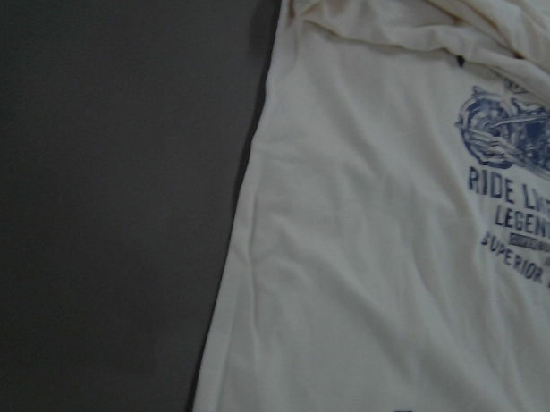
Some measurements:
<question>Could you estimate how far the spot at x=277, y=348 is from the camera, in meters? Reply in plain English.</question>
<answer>Looking through the camera, the spot at x=277, y=348 is about 0.226 m away.</answer>
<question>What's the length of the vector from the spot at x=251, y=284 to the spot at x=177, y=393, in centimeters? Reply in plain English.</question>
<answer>distance from the spot at x=251, y=284 to the spot at x=177, y=393 is roughly 6.6 cm</answer>
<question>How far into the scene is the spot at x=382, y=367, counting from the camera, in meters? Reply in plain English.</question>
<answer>Along the camera's viewing axis, the spot at x=382, y=367 is 0.245 m out.</answer>
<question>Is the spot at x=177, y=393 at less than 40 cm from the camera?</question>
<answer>Yes.</answer>
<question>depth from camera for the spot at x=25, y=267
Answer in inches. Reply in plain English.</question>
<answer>The spot at x=25, y=267 sits 7.7 in from the camera.</answer>
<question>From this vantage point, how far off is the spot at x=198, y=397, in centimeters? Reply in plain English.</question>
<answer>The range from the camera to the spot at x=198, y=397 is 21.0 cm.</answer>
